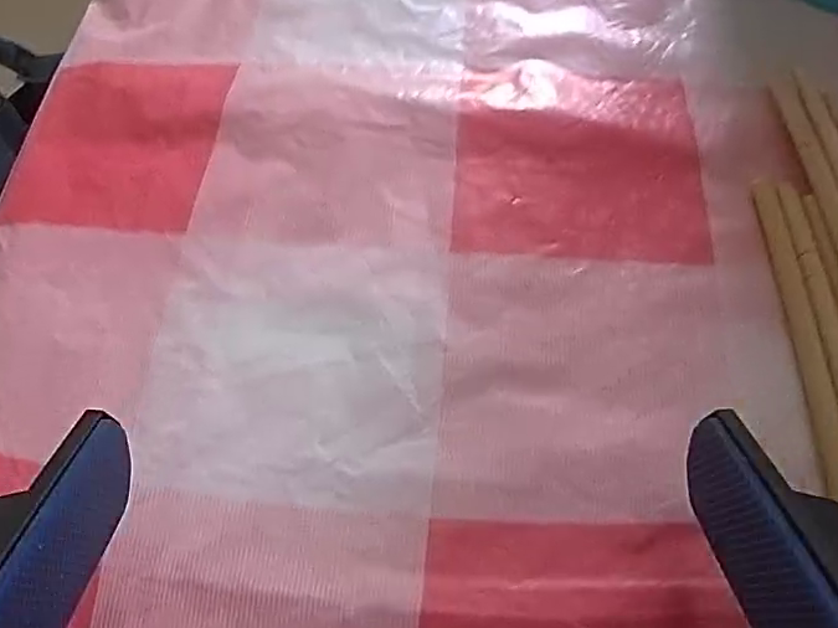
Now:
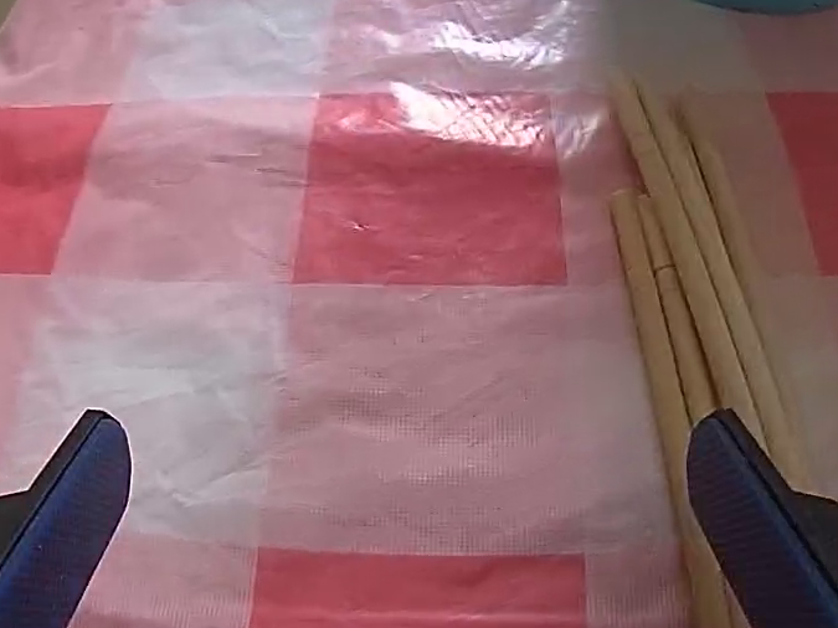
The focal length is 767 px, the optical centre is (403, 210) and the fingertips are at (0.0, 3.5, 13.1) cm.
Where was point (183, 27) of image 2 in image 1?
out of view
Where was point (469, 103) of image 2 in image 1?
[609, 86]
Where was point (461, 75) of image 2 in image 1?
[598, 58]
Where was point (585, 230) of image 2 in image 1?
[728, 214]
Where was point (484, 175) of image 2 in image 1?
[630, 156]
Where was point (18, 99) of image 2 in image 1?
[133, 55]
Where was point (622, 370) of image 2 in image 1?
[771, 350]
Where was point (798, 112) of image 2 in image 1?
out of view
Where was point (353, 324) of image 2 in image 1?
[514, 295]
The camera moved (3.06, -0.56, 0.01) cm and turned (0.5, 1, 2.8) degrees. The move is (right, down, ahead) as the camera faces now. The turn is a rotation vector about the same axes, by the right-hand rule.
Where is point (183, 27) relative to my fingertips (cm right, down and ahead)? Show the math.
Match in image 1: out of view, so can't triangulate
Depth by eye: about 21.1 cm
Right of the camera: about -6.4 cm
Down from the camera: about -5.3 cm
From the fingertips = (right, down, depth) - fingertips = (-6.4, -5.3, 21.1) - (0.0, 3.5, 13.1) = (-6.4, -8.8, 8.0) cm
If I closed now, would that point be between the fingertips? no
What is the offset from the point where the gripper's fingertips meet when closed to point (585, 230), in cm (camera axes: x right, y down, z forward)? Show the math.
Match in image 1: (728, 214)
Lens distortion: too large to triangulate
Depth by eye: about 16.1 cm
Right of the camera = (x - centre x) * depth / focal length = (585 - 403) * 16.1 / 767 = 3.8 cm
Down from the camera = (y - centre y) * depth / focal length = (230 - 210) * 16.1 / 767 = 0.4 cm
From the fingertips = (right, down, depth) - fingertips = (3.8, 0.4, 16.1) - (0.0, 3.5, 13.1) = (3.8, -3.1, 3.0) cm
If I closed now, would that point be between the fingertips? no
